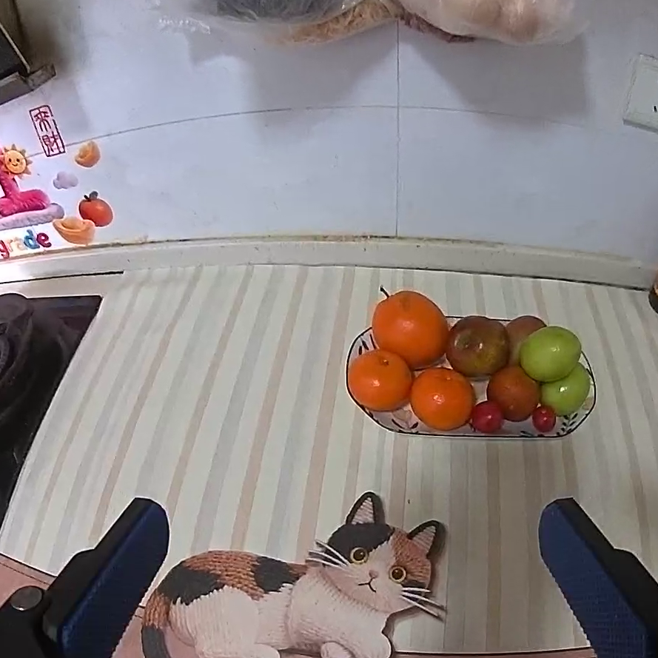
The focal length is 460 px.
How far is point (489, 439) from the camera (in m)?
0.458
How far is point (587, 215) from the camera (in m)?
0.526
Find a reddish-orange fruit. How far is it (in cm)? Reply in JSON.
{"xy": [378, 374], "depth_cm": 43.7}
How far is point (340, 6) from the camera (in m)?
0.307
